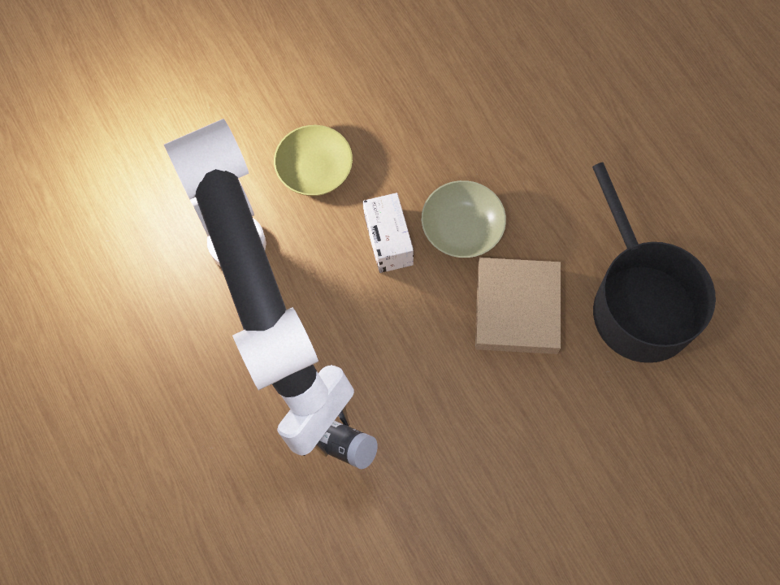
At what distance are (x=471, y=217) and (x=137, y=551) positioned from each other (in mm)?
879

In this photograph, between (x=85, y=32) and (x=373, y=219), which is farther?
(x=85, y=32)

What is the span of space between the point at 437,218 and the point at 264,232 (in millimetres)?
342

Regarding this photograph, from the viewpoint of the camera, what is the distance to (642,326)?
1818 millimetres

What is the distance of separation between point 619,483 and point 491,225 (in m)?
0.542

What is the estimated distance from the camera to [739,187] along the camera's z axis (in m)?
1.919

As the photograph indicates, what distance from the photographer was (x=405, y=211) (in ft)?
6.262

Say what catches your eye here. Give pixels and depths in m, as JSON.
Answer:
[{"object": "box", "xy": [518, 305], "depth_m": 1.797}]

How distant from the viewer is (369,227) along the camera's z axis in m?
1.838

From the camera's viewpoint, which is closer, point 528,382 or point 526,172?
point 528,382

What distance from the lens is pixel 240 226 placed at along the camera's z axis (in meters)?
1.318

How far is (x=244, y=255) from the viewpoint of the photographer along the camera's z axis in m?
1.311

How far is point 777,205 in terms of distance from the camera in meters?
1.904

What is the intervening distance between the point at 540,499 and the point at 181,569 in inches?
25.34

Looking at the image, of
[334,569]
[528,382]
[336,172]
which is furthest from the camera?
[336,172]

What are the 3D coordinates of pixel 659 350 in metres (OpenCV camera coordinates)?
(0.480, 0.103, 1.714)

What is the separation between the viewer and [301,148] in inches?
76.77

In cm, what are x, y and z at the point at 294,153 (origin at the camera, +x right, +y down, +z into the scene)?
(-19.3, -28.0, 194.5)
